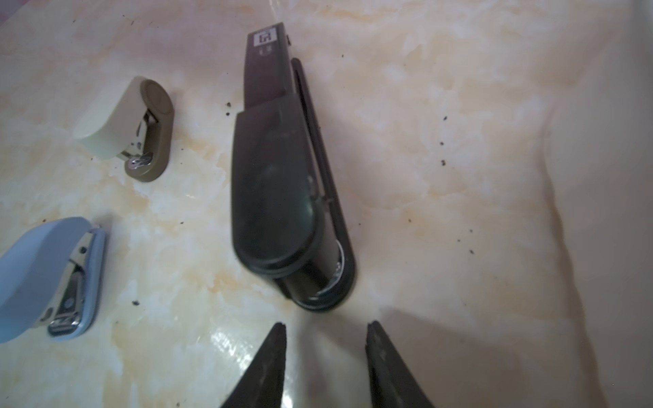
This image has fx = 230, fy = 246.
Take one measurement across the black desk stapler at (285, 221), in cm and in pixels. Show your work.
True size ≈ 11.1 cm
Opposite edges: (244, 69), (310, 310)
Apparent size = √((310 − 244)² + (310 − 69)²) = 250 px
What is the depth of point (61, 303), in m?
0.120
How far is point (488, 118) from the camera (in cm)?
12.6
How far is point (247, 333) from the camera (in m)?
0.113
